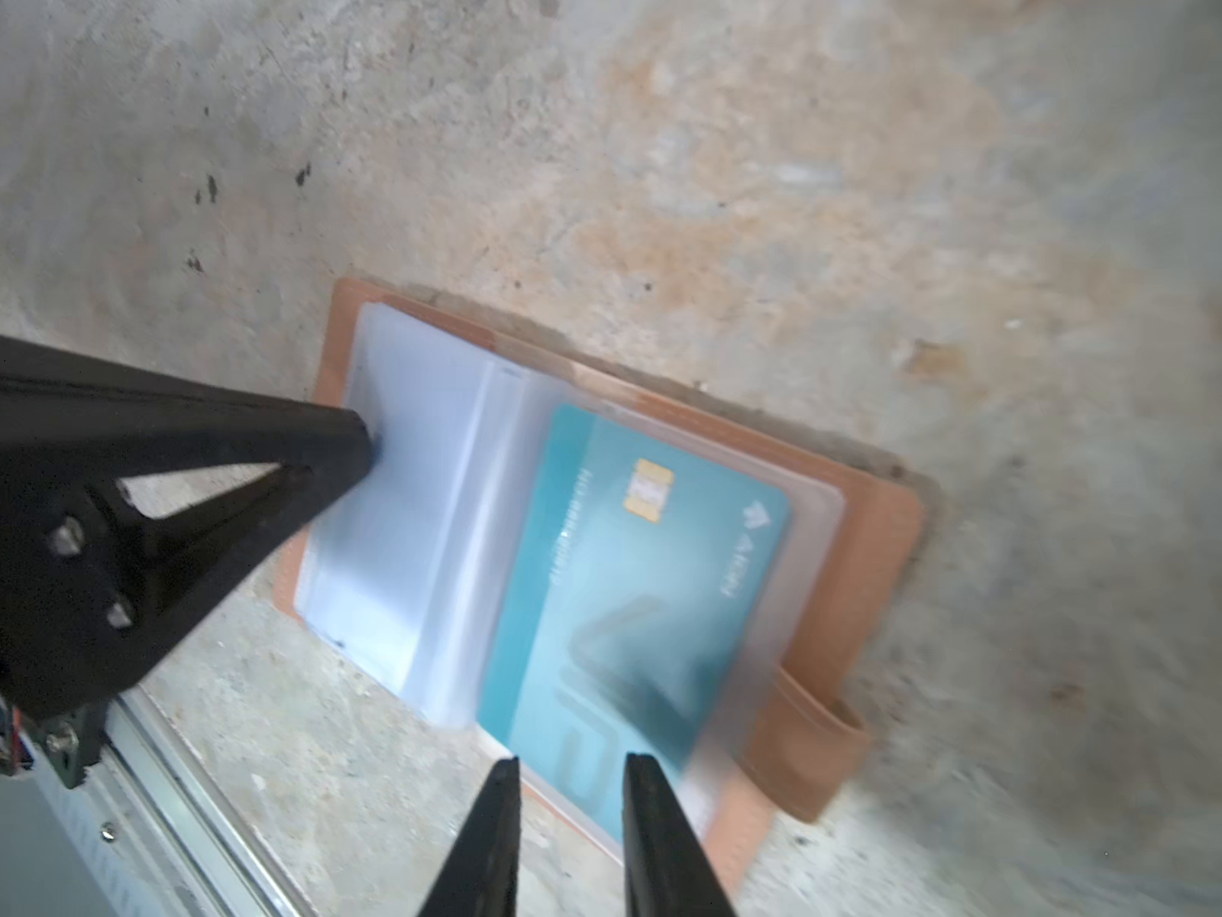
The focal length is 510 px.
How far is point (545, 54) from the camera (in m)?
0.12
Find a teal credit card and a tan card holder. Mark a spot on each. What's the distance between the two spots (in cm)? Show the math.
Teal credit card: at (651, 536), depth ≈ 11.4 cm
Tan card holder: at (808, 740), depth ≈ 10.7 cm
Offset across the image ≈ 5.0 cm
Depth offset = 11.4 - 10.7 = 0.7 cm
Straight-line distance = √(offset across the image² + depth offset²) = √(5.0² + 0.7²) = 5.0 cm
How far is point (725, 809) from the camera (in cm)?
12.0
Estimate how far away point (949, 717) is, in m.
0.10
